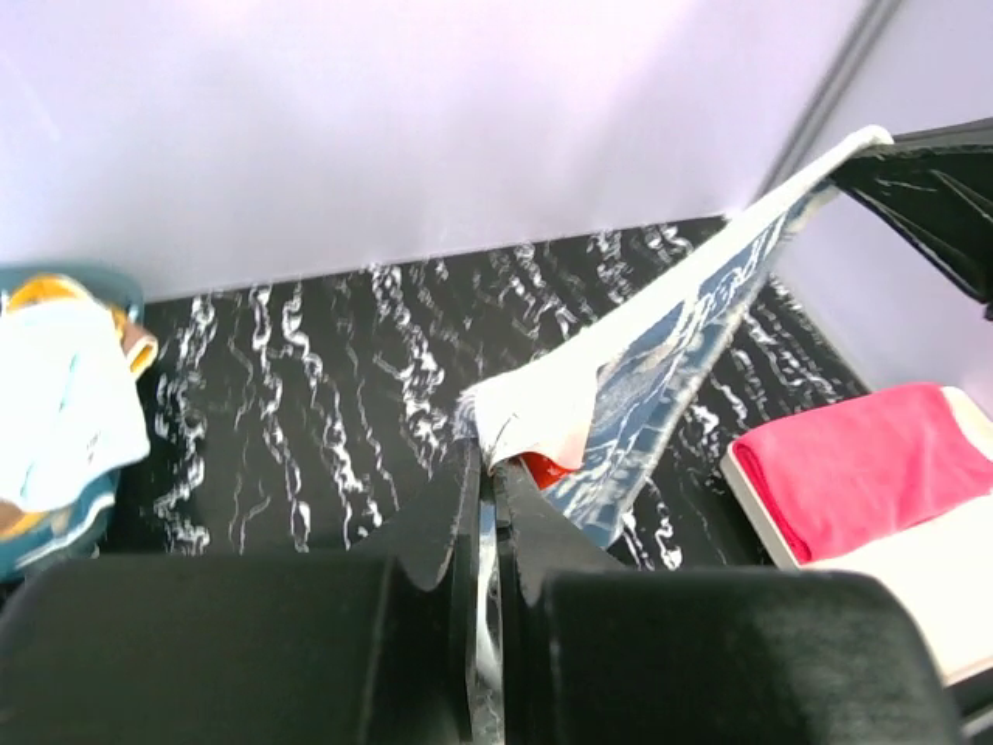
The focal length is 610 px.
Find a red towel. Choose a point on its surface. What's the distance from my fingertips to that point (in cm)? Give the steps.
Where the fingertips would meet: pixel (491, 457), depth ≈ 14.9 cm
Red towel: pixel (854, 472), depth ≈ 68.2 cm
Ahead = object depth - fingertip depth = 68.2 - 14.9 = 53.3 cm
Right of the fingertips ≈ 40.6 cm
Down from the fingertips ≈ 8.8 cm
Straight-line distance = sqrt(ahead^2 + right^2 + down^2) = sqrt(53.3^2 + 40.6^2 + 8.8^2) = 67.6 cm
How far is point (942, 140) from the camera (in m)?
0.23
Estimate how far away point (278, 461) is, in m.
0.66
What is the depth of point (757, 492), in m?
0.66
